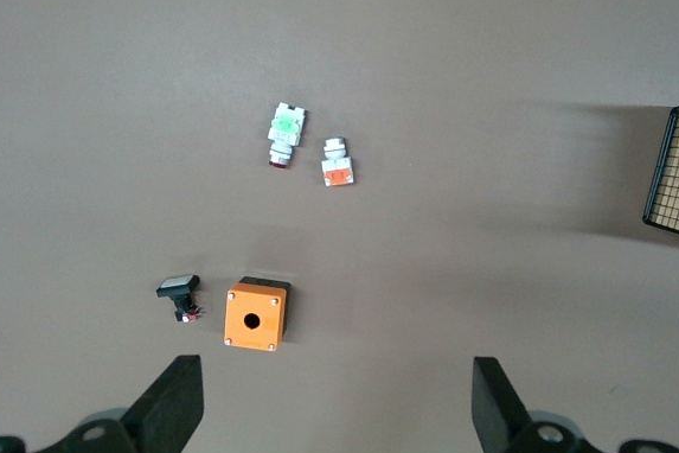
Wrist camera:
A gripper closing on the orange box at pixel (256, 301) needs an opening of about 8 cm.
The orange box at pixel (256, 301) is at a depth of 60 cm.
